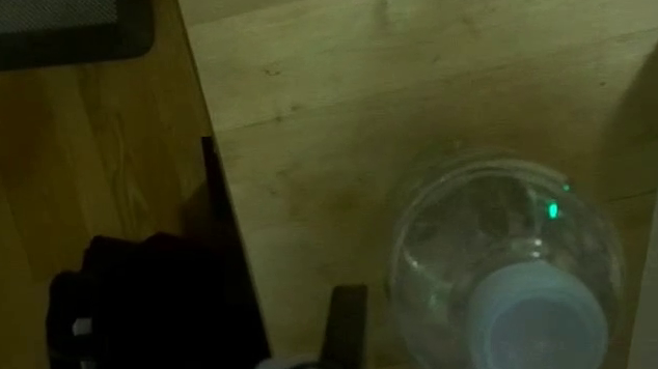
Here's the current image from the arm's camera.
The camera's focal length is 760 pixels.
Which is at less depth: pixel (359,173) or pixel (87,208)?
pixel (359,173)
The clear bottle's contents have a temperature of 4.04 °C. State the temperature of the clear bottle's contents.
4.04 °C
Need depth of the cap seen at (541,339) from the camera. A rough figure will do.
approx. 14 centimeters
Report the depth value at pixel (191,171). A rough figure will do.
approx. 126 centimeters
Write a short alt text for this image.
Clear capped bottle on a wooden surface
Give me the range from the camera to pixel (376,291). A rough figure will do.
approx. 34 centimeters
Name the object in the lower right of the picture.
It is a clear bottle with a pale cap, seen from above.
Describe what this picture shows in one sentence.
A dim view from above shows a clear bottle with a pale cap on a light wooden surface, with a wooden floor and dark objects to the left.
